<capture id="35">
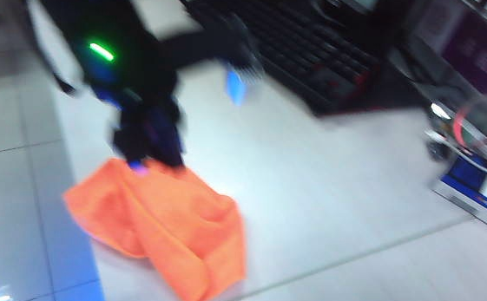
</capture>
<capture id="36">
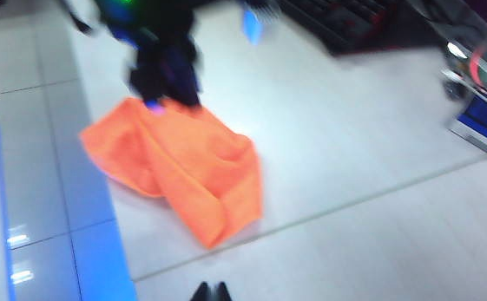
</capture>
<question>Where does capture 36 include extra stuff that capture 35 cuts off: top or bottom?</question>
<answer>bottom</answer>
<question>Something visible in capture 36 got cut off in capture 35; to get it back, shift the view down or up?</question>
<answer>down</answer>
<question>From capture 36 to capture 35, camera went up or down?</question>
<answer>up</answer>
